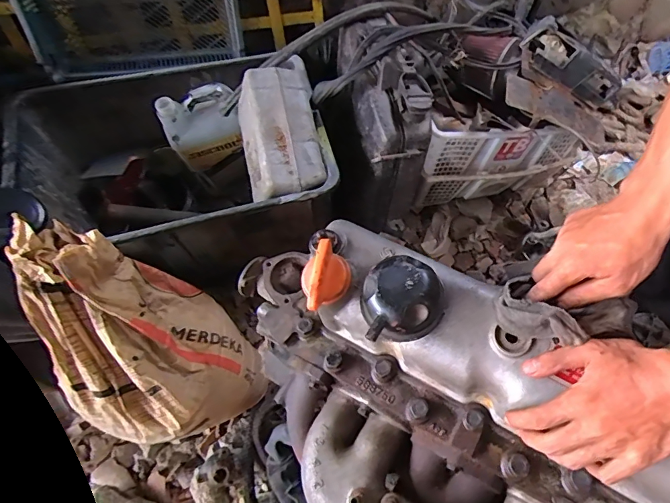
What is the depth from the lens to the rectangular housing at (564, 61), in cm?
101.6
